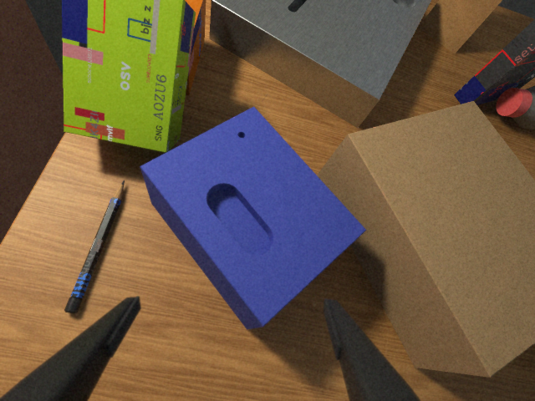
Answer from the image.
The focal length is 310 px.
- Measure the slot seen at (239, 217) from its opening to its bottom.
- roughly 1 centimeter
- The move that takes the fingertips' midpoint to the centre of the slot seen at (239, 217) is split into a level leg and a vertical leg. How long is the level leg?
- roughly 5 centimeters
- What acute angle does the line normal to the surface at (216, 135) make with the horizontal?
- roughly 90 degrees
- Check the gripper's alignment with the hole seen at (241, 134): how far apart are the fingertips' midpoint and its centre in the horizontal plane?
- roughly 11 centimeters
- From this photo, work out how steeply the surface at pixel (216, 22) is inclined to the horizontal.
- roughly 90 degrees
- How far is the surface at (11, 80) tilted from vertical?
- roughly 0 degrees
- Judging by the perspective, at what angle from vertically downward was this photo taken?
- roughly 27 degrees
